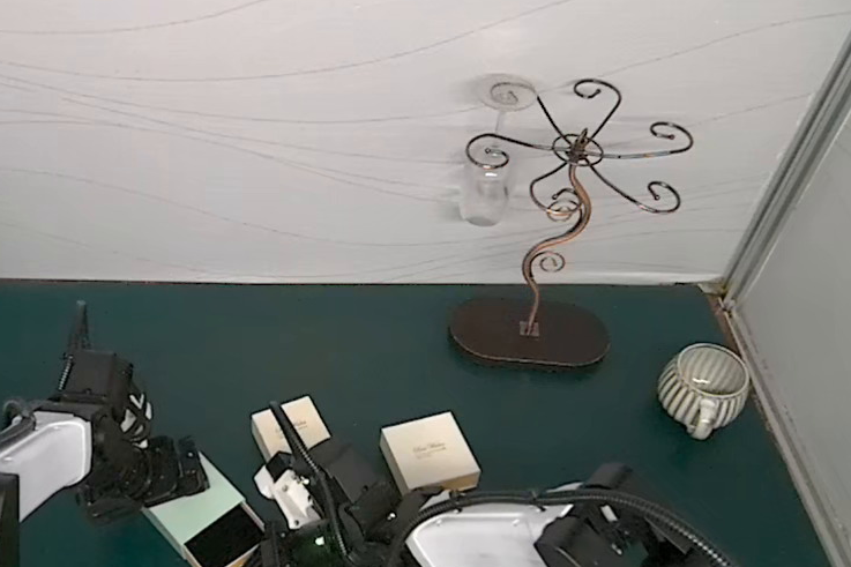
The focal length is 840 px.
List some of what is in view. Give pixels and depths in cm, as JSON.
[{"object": "black metal jewelry stand", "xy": [567, 335], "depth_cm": 117.3}, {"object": "grey ribbed ceramic ornament", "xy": [707, 383], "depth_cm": 110.9}, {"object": "clear glass on stand", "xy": [485, 176], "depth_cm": 105.4}]
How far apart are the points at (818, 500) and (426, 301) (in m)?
0.561
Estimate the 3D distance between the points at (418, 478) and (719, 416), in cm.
38.4
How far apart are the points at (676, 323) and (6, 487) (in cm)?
100.4
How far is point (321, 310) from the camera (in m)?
1.197
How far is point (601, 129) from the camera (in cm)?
96.2
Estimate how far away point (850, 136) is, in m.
1.038
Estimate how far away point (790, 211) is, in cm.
113.8
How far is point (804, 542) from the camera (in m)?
1.003
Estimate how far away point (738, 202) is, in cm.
116.3
